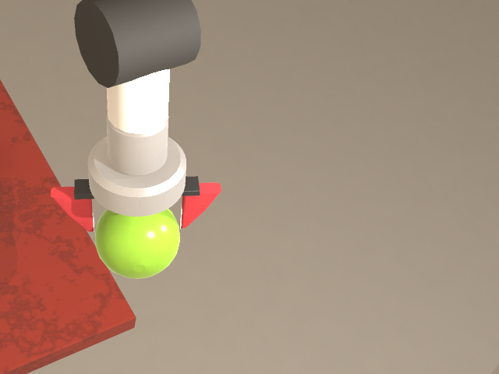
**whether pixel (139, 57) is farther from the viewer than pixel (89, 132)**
no

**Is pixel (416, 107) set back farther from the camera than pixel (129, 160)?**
yes

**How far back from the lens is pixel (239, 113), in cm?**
235

